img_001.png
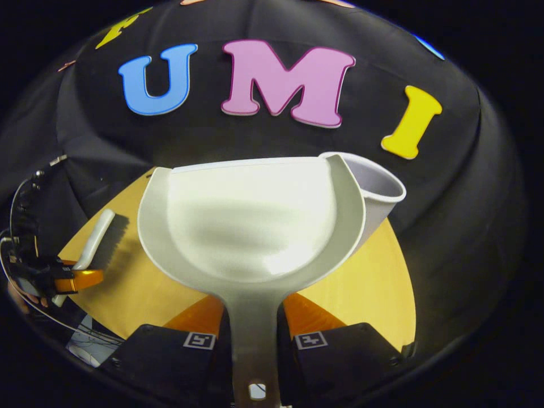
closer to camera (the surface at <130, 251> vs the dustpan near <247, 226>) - the dustpan near <247, 226>
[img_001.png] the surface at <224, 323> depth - 8.0 cm
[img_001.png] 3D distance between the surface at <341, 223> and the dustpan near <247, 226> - 8.7 cm
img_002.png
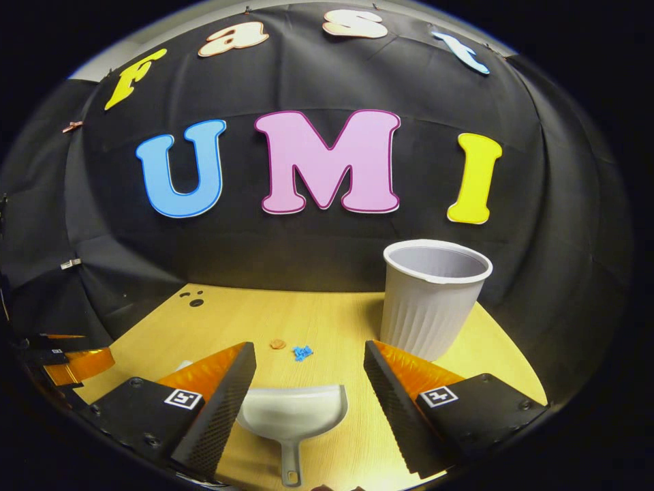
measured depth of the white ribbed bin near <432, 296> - 31.7 cm
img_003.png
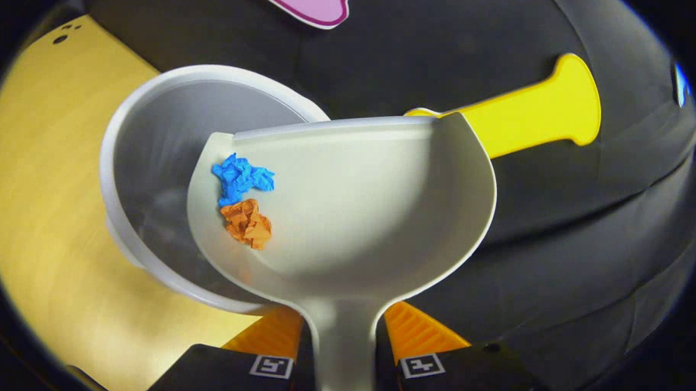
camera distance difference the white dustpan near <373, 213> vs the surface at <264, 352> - 9.2 cm
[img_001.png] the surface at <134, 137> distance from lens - 36.4 cm
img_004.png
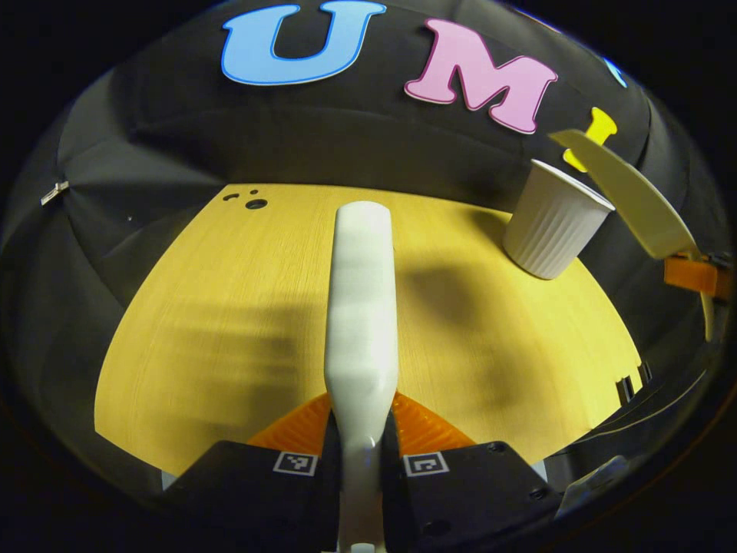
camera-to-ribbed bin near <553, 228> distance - 38.7 cm
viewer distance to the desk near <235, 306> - 31.6 cm
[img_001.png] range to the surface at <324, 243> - 15.8 cm
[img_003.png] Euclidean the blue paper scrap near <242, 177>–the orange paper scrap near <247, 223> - 3.8 cm
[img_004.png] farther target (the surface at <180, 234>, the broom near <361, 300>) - the surface at <180, 234>
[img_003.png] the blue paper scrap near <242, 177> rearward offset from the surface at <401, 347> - 8.5 cm
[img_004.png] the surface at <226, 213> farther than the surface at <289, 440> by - 42.4 cm
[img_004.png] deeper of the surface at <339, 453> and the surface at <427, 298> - the surface at <427, 298>
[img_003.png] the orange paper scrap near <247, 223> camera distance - 15.8 cm
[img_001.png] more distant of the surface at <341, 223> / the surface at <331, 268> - the surface at <341, 223>
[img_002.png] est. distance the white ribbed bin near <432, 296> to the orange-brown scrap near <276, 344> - 37.2 cm
